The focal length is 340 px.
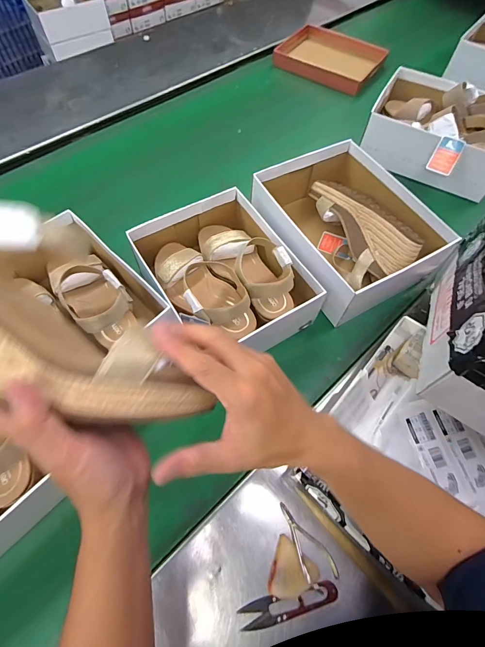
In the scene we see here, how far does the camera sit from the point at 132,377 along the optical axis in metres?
0.227

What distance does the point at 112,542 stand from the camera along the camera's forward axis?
0.777 ft

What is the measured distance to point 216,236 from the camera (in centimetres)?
60.2

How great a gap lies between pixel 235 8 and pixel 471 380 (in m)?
1.402

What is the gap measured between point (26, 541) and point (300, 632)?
0.352 meters

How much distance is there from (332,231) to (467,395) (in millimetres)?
415

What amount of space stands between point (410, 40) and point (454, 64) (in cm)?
34.4

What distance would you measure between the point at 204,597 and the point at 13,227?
18.03 inches

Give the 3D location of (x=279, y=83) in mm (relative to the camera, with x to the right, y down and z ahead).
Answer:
(106, -696, 995)

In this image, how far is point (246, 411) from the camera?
241mm

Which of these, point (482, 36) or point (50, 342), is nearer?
point (50, 342)

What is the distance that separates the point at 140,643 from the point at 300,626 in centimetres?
25.2

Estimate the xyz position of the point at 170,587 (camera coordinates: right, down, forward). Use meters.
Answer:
(-0.089, 0.326, 0.423)

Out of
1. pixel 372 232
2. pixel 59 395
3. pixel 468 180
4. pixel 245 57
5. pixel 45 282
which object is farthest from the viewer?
pixel 245 57

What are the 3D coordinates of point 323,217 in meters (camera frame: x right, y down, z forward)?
(0.158, -0.207, 0.666)

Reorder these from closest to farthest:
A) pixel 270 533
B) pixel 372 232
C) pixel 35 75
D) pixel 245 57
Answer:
1. pixel 270 533
2. pixel 372 232
3. pixel 35 75
4. pixel 245 57

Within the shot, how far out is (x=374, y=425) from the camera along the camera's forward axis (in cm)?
49.8

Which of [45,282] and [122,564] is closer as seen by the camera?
[122,564]

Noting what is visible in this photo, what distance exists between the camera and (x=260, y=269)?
594 mm

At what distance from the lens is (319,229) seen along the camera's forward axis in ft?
2.304

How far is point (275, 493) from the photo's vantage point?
47.3 centimetres

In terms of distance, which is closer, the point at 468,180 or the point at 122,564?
the point at 122,564

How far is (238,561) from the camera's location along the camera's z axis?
1.432 ft
